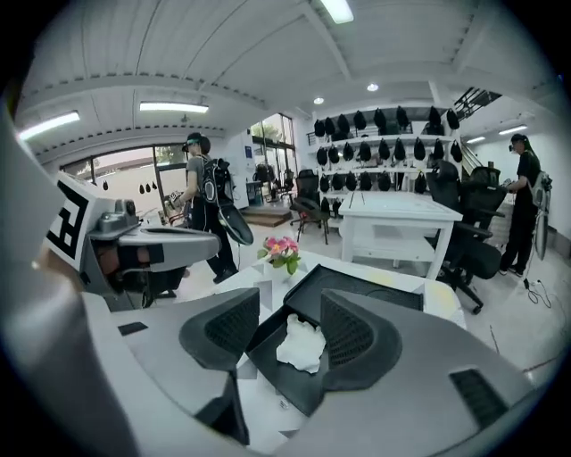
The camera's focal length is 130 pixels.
- Could you estimate how far point (259, 194) is from the camera in centimetres? Just the number.
= 477.6
- For this image, determine the depth of point (344, 245). I need it in centimetres. Just the number.
= 67.7
- If you stretched a string from point (344, 245) straight to point (389, 198), how long would it be in centimetres? Just the number.
= 49.1
- In the actual world, point (385, 243) is how far from point (239, 254) in centimetres? Just the number.
= 179.0
- Okay, point (239, 254) versus point (389, 198): which one's closer to the camera?
= point (389, 198)
- Camera-wise, point (187, 252) or point (385, 243), which is closer?
= point (187, 252)
